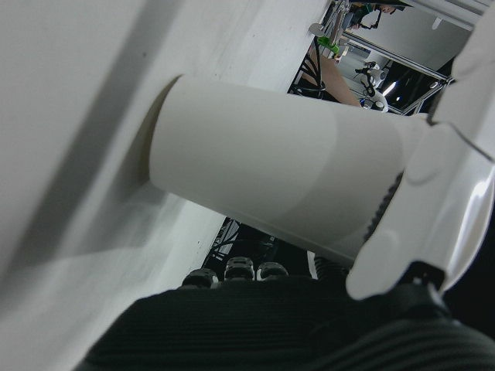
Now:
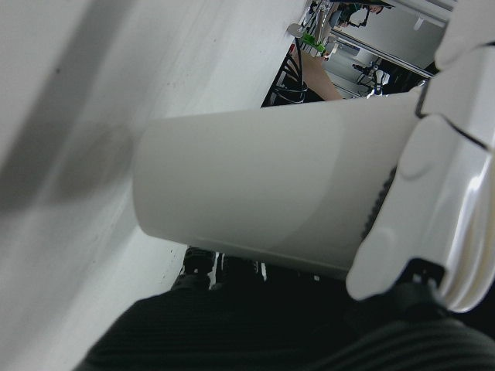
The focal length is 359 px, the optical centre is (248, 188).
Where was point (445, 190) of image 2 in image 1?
moved
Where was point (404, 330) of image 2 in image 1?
on the gripper
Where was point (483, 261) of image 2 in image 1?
out of view
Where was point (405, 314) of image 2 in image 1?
on the gripper
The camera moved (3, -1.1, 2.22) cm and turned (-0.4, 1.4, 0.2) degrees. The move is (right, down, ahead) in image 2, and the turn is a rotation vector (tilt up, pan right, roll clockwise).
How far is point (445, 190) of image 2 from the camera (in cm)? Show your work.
In image 1: it moved, so can't triangulate
Depth by eye: about 6.7 cm
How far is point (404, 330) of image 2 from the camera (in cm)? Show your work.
In image 1: it moves with the camera, so can't triangulate
Depth by eye: about 6.5 cm
